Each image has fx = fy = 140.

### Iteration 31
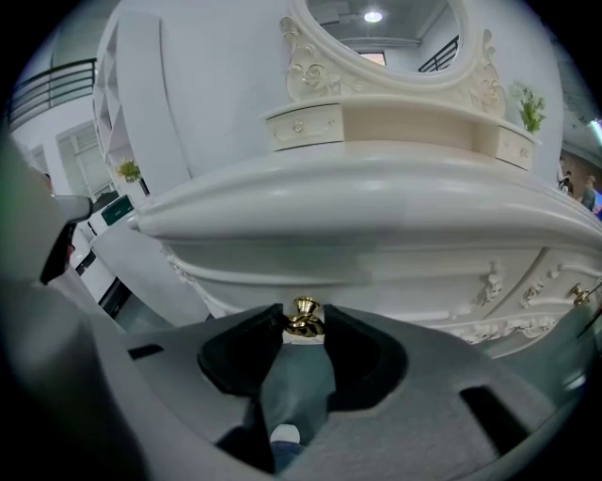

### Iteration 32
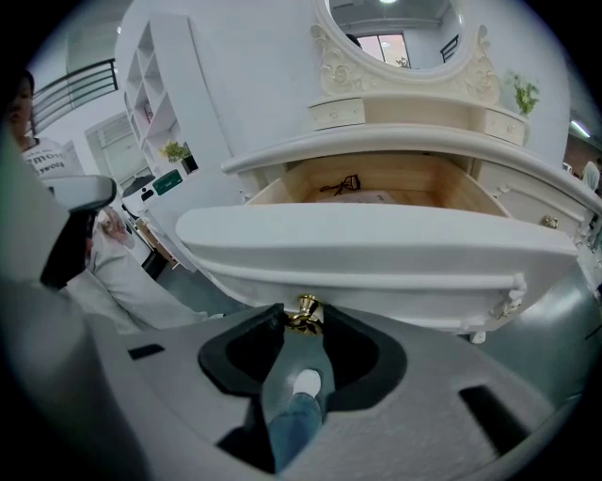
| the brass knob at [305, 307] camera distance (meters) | 0.10 |
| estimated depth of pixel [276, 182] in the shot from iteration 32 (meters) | 0.24 |
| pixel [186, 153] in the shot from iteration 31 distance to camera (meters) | 0.55 |
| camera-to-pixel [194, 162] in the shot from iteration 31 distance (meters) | 0.57 |
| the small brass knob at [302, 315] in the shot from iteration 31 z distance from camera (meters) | 0.10 |
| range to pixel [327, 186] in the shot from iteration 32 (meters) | 0.33 |
